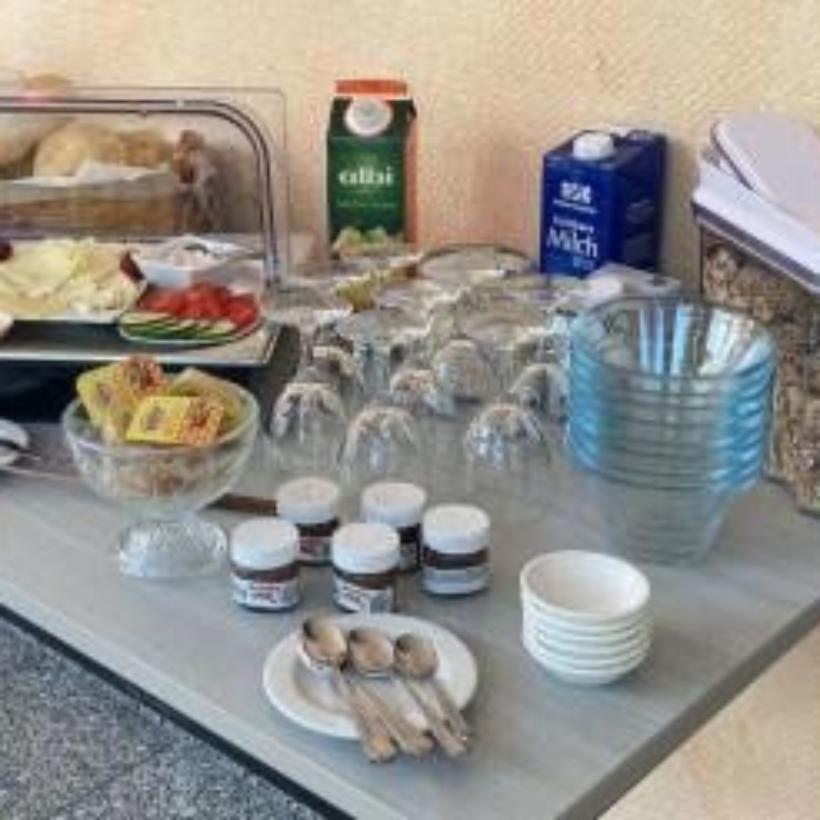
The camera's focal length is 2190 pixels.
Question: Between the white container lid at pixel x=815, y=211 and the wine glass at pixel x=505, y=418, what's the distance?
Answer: 0.25 m

